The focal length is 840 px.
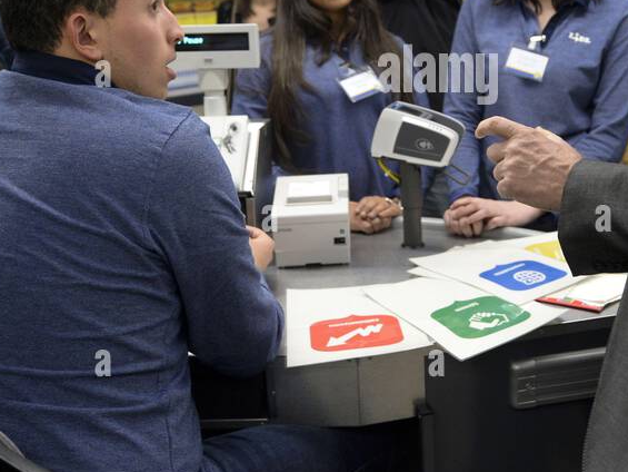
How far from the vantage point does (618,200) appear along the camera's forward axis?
107 centimetres

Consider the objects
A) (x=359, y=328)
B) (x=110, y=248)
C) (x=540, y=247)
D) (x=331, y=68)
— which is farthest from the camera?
(x=331, y=68)

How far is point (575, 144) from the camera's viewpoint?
2.32m

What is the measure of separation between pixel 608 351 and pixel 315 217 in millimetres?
846

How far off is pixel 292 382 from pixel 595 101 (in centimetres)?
130

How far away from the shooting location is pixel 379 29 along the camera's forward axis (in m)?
2.54

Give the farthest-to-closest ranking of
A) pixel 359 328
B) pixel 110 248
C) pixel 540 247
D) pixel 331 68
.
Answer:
pixel 331 68
pixel 540 247
pixel 359 328
pixel 110 248

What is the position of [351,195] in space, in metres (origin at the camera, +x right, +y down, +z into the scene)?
(0.12, -0.12, 2.53)

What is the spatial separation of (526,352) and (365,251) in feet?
1.97

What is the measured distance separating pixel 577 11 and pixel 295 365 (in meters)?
1.45

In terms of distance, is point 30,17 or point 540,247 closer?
point 30,17

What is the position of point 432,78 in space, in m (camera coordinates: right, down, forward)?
(0.45, -0.60, 3.14)

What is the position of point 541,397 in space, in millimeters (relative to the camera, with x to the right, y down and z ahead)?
(472, 332, 1736)

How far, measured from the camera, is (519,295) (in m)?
1.79

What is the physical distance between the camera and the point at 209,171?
4.56 ft

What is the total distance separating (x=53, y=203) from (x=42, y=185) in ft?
0.10

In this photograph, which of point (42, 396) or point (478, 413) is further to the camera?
point (478, 413)

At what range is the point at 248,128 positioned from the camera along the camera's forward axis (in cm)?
213

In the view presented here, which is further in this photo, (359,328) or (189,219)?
(359,328)

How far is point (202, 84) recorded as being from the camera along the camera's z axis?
2259mm

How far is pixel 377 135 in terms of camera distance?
77.5 inches

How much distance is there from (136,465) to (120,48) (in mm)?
675

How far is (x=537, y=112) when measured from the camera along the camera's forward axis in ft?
7.85
